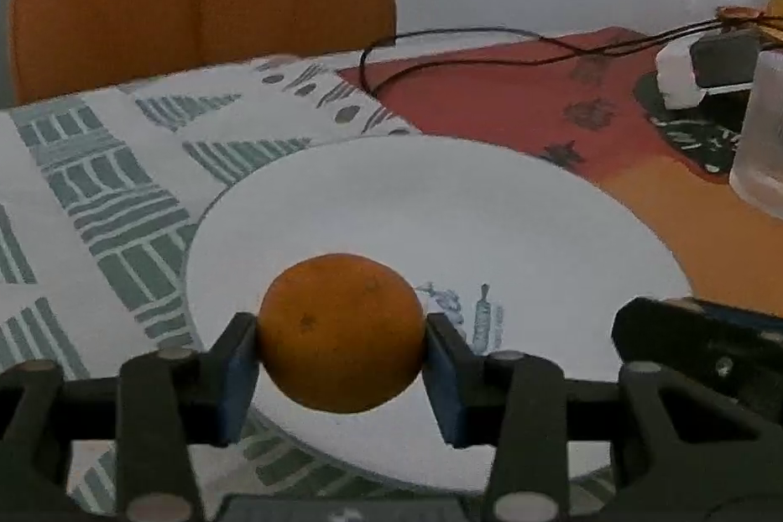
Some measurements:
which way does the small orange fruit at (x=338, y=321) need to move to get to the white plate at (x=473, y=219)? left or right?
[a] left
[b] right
b
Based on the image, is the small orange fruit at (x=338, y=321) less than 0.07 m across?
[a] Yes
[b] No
a
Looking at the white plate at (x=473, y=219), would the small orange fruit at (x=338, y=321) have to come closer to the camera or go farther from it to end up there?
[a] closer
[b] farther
b
